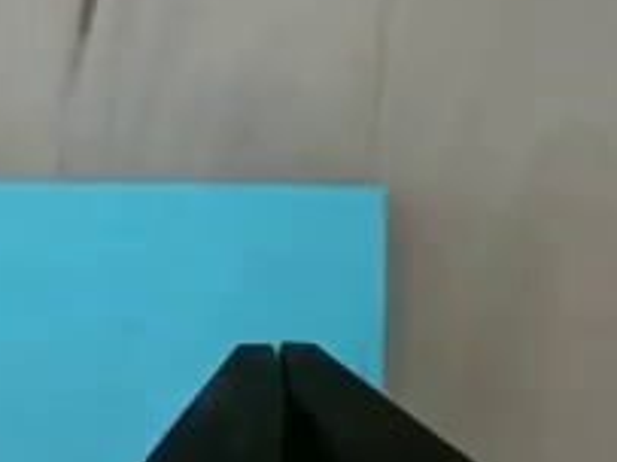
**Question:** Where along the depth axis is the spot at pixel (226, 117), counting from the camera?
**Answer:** about 0.140 m

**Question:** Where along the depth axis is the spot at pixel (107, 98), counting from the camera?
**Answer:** about 0.139 m

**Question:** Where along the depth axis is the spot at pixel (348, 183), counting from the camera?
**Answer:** about 0.140 m

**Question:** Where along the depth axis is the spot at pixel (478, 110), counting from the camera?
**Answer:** about 0.140 m

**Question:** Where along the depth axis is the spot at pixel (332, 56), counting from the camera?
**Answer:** about 0.140 m

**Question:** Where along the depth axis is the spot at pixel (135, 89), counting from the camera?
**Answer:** about 0.140 m

